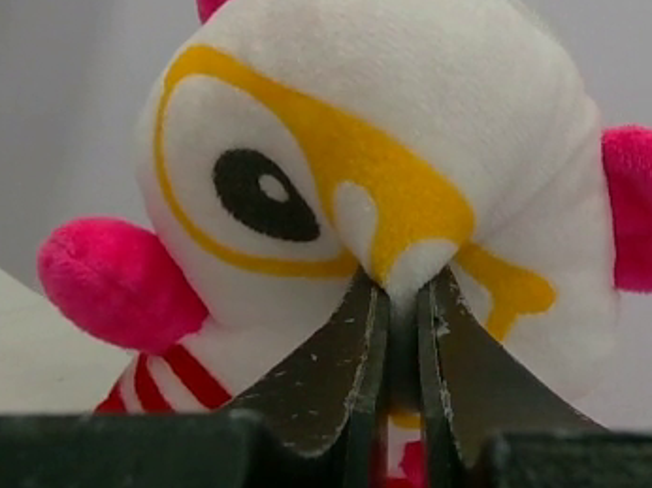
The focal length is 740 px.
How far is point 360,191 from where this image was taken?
0.133 m

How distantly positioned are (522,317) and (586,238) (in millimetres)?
22

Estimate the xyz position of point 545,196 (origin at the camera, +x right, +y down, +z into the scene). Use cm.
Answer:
(4.4, -0.9, 14.5)

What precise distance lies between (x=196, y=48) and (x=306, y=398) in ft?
0.296

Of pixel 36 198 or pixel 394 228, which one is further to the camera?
pixel 36 198

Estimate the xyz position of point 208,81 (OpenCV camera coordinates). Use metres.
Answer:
(-0.023, -0.032, 0.146)

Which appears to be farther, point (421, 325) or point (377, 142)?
point (377, 142)

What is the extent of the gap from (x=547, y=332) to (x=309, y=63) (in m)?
0.073

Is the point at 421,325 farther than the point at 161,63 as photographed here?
No

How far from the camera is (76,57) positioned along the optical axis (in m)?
0.606

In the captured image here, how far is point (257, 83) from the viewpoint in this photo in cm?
14.1

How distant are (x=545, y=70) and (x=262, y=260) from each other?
0.069m

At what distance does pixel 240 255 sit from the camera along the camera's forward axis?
157 mm

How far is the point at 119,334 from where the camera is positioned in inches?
6.57

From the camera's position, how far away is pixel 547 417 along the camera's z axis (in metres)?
0.076

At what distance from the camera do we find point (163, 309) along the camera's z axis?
0.546 feet

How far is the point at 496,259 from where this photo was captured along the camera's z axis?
0.146 meters

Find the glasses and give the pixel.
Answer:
(424, 193)
